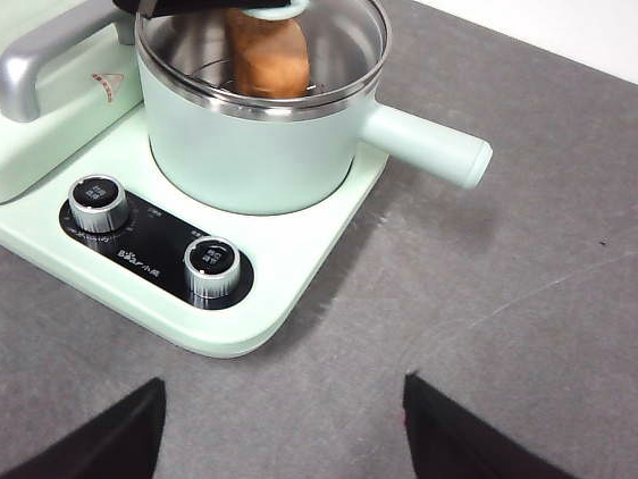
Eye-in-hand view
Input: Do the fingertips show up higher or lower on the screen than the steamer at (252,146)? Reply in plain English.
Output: In the picture, the fingertips appear lower than the steamer at (252,146).
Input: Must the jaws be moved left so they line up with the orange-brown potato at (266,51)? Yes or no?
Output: yes
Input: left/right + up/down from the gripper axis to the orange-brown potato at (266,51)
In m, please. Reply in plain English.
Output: The in-plane displacement from the gripper axis to the orange-brown potato at (266,51) amounts to 0.011m left and 0.084m up.
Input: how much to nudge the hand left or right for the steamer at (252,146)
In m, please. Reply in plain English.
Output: The left/right displacement of the steamer at (252,146) relative to the tool tip is 0.019m left.
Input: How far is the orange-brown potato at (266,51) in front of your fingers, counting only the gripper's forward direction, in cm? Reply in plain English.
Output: The forward offset of the orange-brown potato at (266,51) from the gripper's fingertips along the gripper's pointing direction is 24.2cm.
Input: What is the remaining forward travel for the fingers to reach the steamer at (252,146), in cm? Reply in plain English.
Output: Along the tool axis, the steamer at (252,146) sits beyond the tool tip by 20.0cm.
